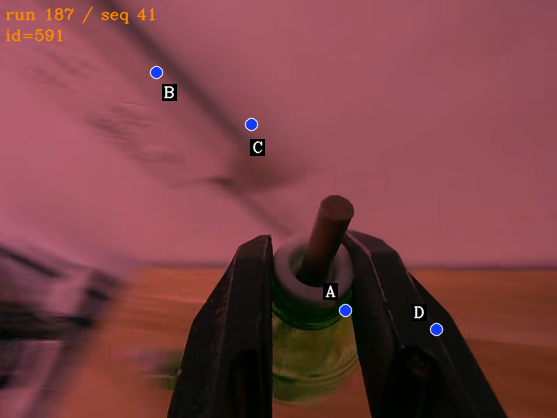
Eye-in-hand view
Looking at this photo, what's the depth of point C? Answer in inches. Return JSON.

{"value_in": 8.8}

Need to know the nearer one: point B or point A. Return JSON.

{"value": "point A"}

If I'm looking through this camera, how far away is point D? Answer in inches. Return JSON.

{"value_in": 2.5}

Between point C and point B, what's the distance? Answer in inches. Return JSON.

{"value_in": 2.6}

